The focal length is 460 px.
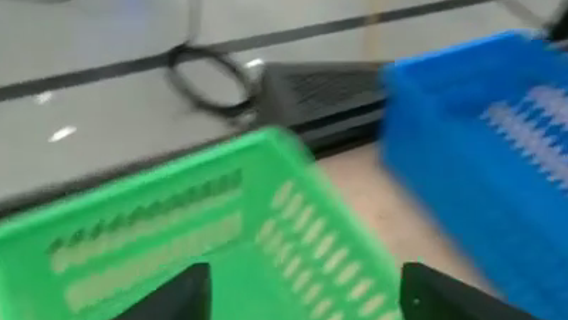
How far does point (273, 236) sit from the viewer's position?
0.192 metres

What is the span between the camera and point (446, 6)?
7.209ft

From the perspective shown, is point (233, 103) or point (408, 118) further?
point (233, 103)

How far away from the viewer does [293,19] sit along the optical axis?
1.904m

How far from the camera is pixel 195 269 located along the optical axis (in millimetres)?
98

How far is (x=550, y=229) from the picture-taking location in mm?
176

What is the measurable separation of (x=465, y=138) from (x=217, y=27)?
160.7 centimetres

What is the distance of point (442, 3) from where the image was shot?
7.296ft

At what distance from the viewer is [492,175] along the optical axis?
0.191 m

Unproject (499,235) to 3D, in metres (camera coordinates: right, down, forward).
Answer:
(0.092, 0.033, 0.200)

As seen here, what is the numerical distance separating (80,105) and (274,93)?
2.899 ft

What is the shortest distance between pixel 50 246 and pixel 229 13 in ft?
5.948

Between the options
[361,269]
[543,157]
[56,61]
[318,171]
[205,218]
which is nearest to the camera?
[361,269]

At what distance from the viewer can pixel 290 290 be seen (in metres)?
0.188

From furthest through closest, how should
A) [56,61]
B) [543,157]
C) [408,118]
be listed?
[56,61]
[543,157]
[408,118]

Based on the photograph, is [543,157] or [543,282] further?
[543,157]

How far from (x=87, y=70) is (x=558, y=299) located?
153.5 cm

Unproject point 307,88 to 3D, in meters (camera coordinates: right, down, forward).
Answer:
(0.036, -0.110, 0.739)

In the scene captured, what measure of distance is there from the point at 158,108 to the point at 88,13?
1.885 ft

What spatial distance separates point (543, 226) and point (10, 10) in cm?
188.0

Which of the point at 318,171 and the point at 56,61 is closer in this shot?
the point at 318,171

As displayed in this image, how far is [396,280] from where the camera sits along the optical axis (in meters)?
0.144

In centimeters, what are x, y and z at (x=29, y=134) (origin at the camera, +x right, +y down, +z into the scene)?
(-71.2, -7.1, 125.4)
